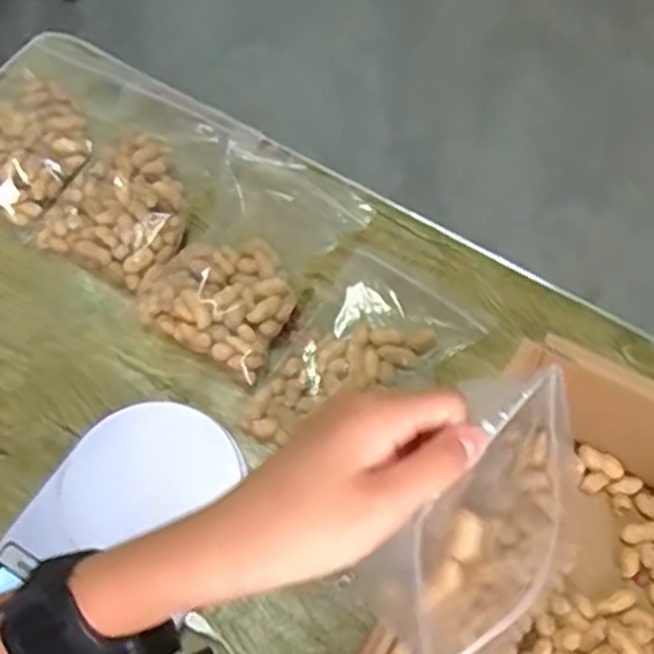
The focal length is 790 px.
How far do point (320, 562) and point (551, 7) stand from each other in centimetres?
175.7

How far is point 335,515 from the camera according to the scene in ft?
0.95

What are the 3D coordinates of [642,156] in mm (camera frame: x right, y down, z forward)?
(698, -377, 1736)

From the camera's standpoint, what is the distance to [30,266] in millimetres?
754

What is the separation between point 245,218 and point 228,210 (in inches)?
0.65

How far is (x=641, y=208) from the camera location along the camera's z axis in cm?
171.7

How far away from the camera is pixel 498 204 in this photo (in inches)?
66.76

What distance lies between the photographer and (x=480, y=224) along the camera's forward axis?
1686 mm

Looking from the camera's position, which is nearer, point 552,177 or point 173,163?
point 173,163

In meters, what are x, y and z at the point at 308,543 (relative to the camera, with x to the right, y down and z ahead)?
(-0.007, 0.080, 0.289)

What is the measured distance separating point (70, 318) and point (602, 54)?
1471 millimetres

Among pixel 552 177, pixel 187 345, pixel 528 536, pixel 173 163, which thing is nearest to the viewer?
pixel 528 536

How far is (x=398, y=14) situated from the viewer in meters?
1.75

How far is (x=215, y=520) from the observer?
306 millimetres

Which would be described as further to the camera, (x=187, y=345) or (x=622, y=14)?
(x=622, y=14)

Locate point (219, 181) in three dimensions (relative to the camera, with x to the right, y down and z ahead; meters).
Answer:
(-0.099, -0.133, 0.740)

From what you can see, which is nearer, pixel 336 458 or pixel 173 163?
pixel 336 458

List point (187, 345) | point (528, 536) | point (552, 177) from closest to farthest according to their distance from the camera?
1. point (528, 536)
2. point (187, 345)
3. point (552, 177)

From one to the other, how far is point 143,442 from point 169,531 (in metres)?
0.35

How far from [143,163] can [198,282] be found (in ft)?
0.52

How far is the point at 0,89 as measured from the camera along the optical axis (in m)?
0.84

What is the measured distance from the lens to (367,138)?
1687mm

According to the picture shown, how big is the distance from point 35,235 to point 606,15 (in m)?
1.53
